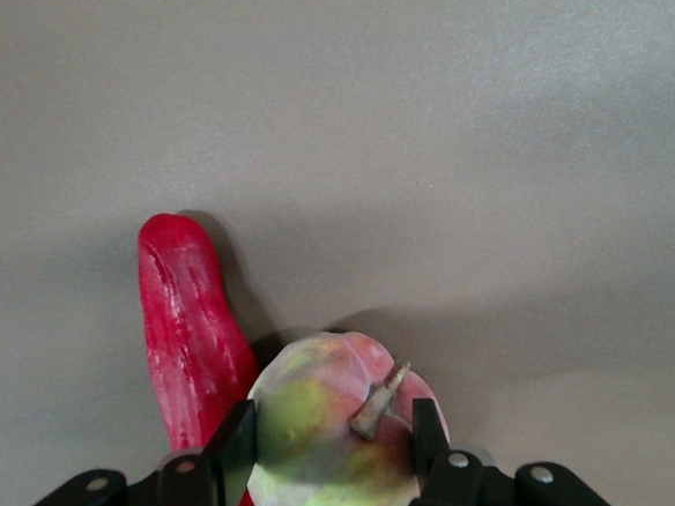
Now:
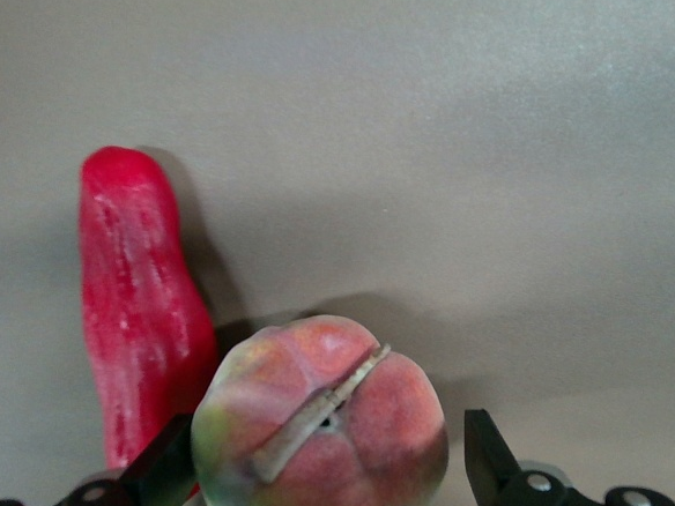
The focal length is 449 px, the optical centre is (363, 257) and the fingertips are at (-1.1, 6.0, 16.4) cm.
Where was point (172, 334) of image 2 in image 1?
[222, 369]
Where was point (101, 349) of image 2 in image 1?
[164, 386]
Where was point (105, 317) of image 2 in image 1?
[166, 359]
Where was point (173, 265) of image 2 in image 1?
[219, 309]
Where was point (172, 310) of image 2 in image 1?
[221, 348]
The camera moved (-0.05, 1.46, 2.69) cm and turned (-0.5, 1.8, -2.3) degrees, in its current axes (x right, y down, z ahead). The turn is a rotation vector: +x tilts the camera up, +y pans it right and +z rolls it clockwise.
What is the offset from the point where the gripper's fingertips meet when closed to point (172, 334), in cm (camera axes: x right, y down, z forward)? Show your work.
Same point in image 1: (222, 369)
Lens distortion: small
Without the rotation = (222, 369) rotated by (0.5, -1.8, 2.3) degrees = (202, 360)
Shift in x = 202 - 172 = 30 px
Pixels from centre = 202 - 363 = -161 px
Depth = (focal length * move right - pixels from centre * move ahead) / shift = (449 * (-0.05) - (-161) * 2.69) / 30 = (-22.45 - (-433.09)) / 30 = 410.64 / 30 = 13.7 cm
Right of the camera = (x - centre x) * depth / focal length = (172 - 363) * 13.7 / 449 = -5.8 cm
Down from the camera = (y - centre y) * depth / focal length = (334 - 257) * 13.7 / 449 = 2.3 cm
Offset = (right, down, depth) - fingertips = (-5.8, 2.3, 13.7) - (-1.1, 6.0, 16.4) = (-4.7, -3.7, -2.7) cm
Would the fingertips close on that exact spot? no
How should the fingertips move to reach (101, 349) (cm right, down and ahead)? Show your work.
Same point in image 1: (164, 386)
Lens distortion: small
Without the rotation = (164, 386) rotated by (0.5, -1.8, 2.3) degrees = (142, 375)
Shift in x = 142 - 101 = 41 px
Pixels from centre = 142 - 363 = -221 px
Depth = (focal length * move right - pixels from centre * move ahead) / shift = (449 * (-0.05) - (-221) * 2.69) / 41 = (-22.45 - (-594.49)) / 41 = 572.04 / 41 = 14.0 cm
Right of the camera = (x - centre x) * depth / focal length = (101 - 363) * 14.0 / 449 = -8.2 cm
Down from the camera = (y - centre y) * depth / focal length = (349 - 257) * 14.0 / 449 = 2.9 cm
Offset = (right, down, depth) - fingertips = (-8.2, 2.9, 14.0) - (-1.1, 6.0, 16.4) = (-7.1, -3.1, -2.4) cm
Would the fingertips close on that exact spot? no
